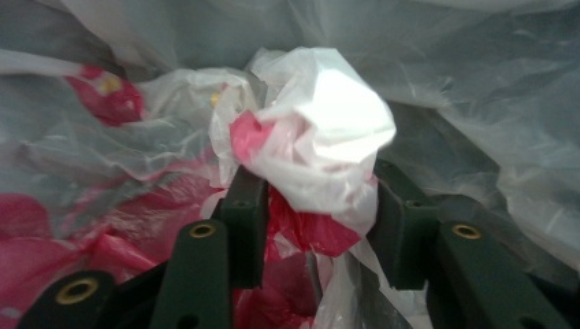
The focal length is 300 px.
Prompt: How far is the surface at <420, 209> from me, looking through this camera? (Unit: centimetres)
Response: 7.1

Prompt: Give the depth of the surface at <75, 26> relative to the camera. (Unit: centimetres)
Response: 8.6

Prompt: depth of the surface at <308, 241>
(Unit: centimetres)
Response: 9.3

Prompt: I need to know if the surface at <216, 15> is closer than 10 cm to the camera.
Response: Yes.

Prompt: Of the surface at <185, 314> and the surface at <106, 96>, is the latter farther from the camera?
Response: Yes.

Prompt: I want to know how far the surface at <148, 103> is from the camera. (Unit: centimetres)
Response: 10.3

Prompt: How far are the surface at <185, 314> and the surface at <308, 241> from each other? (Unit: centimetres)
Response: 5.1

